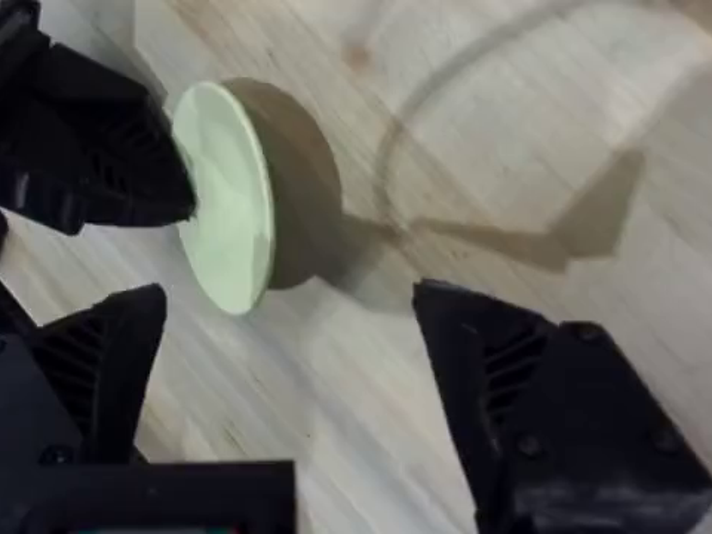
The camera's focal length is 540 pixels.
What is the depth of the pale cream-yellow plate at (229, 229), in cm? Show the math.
Actual size ≈ 11.4 cm
Edges: (218, 85), (232, 313)
Apparent size = √((232 - 218)² + (313 - 85)²) = 228 px
Distance from the camera = focal length · actual size / apparent size = 540 · 11.4 / 228 = 27.0 cm
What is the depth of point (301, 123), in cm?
26.1
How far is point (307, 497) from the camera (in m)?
0.36
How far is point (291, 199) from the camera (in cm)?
28.0
